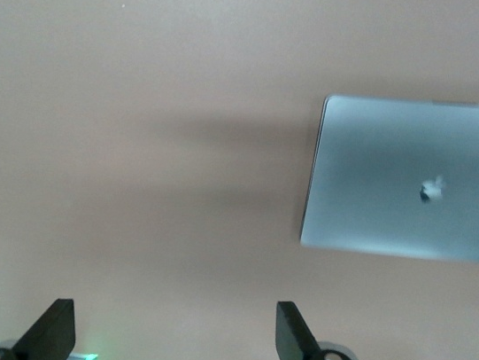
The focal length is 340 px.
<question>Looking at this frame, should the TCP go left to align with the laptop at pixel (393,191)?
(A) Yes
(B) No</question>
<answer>(B)</answer>
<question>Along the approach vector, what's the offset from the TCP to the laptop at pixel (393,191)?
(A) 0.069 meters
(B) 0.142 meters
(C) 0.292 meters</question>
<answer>(C)</answer>
